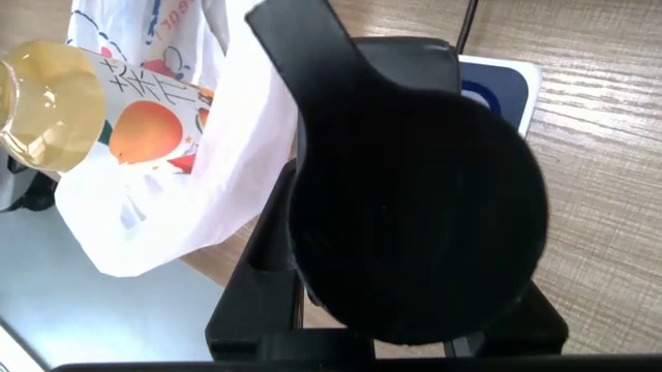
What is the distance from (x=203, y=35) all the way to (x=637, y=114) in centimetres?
30.5

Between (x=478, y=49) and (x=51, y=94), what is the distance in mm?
230

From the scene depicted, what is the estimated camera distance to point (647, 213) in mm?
164

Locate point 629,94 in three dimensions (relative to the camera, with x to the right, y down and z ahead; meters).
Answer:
(0.152, -0.046, 0.170)

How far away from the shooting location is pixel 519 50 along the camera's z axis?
0.631ft

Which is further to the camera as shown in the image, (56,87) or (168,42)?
(168,42)

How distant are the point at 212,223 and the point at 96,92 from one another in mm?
99

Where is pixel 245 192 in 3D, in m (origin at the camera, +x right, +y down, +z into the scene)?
(-0.057, 0.006, 0.228)

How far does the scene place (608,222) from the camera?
171mm

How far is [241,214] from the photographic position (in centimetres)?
24.1

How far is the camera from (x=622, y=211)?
0.169 meters

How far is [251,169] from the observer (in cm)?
22.3

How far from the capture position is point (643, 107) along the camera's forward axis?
0.548 feet

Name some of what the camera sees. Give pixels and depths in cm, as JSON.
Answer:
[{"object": "bottle", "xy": [47, 98], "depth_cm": 16.0}, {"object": "bag", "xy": [238, 155], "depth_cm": 20.1}, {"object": "dark blue top panel", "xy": [501, 88], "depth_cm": 19.1}]

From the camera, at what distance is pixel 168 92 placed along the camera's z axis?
0.717 ft

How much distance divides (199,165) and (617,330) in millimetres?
243

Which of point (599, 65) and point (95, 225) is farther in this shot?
point (95, 225)
